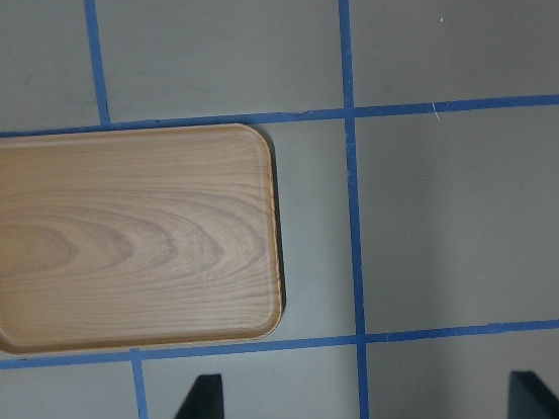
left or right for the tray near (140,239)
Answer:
Left
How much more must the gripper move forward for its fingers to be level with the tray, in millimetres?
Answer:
325 mm
